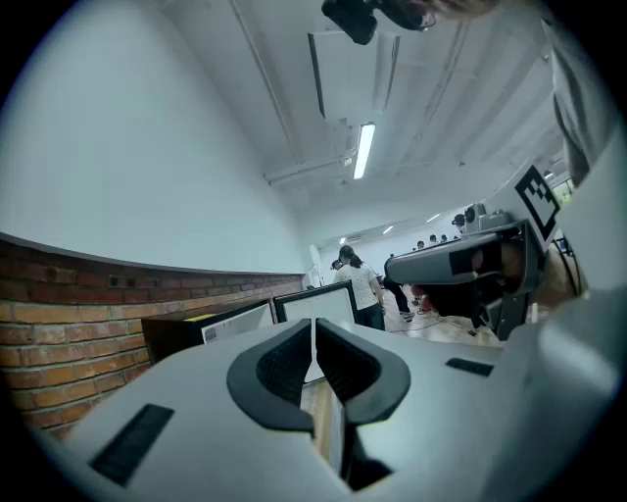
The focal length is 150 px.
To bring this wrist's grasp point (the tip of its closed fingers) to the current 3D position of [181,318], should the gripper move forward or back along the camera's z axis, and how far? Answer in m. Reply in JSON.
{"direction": "forward", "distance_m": 0.421}

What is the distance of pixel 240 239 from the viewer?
41.53 inches

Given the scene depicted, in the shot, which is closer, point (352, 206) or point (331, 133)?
point (331, 133)

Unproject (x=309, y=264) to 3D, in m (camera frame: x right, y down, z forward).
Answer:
(-0.099, 0.350, 3.399)

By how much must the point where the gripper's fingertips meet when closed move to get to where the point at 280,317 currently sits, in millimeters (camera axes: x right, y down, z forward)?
(-152, 247, 500)

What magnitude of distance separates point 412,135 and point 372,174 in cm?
121.6

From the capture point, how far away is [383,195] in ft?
10.888

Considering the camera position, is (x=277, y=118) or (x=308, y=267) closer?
(x=277, y=118)

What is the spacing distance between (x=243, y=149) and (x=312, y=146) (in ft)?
3.844

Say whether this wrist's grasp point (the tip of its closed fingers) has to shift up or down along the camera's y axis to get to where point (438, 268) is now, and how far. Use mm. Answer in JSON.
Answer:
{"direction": "up", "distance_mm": 38}

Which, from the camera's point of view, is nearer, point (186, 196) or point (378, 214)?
point (186, 196)

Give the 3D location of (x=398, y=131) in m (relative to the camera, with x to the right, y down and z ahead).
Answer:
(1.471, -2.037, 1.959)

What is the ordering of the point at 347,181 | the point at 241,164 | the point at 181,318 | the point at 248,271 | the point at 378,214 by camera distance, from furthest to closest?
the point at 378,214
the point at 347,181
the point at 241,164
the point at 248,271
the point at 181,318

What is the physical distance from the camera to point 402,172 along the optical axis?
3.207 meters

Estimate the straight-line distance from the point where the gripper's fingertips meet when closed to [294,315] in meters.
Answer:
0.589

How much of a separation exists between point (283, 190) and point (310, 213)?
933 millimetres

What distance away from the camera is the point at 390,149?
238.1 cm

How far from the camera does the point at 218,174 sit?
2.898 feet

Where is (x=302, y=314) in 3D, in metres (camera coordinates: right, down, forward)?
(-0.052, 0.302, 0.651)

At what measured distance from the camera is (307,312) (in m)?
0.660

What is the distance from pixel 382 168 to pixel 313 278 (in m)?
3.055

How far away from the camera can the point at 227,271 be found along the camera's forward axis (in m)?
0.833

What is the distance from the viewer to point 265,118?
136.3 centimetres

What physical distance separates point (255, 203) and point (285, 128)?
1.078 meters

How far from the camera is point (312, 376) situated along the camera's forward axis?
21.80 inches

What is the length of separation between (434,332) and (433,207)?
3.035m

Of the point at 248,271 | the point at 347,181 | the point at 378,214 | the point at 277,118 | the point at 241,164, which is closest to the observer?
the point at 248,271
